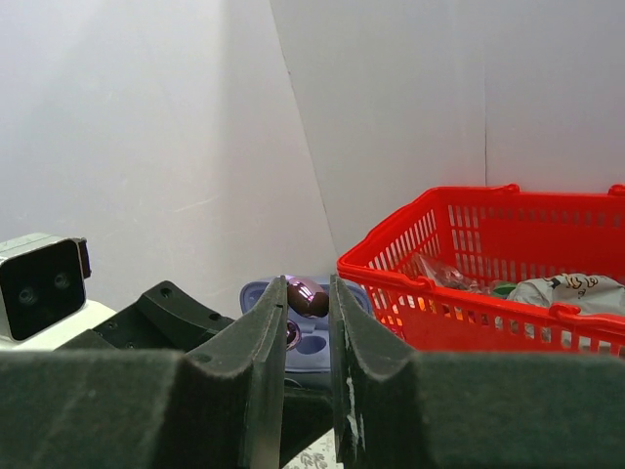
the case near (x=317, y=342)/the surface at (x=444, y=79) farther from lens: surface at (x=444, y=79)
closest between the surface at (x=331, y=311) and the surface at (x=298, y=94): surface at (x=331, y=311)
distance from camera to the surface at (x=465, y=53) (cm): 61.2
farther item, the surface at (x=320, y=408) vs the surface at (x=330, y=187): surface at (x=330, y=187)
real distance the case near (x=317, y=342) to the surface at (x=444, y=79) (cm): 62.3
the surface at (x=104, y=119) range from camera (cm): 62.1
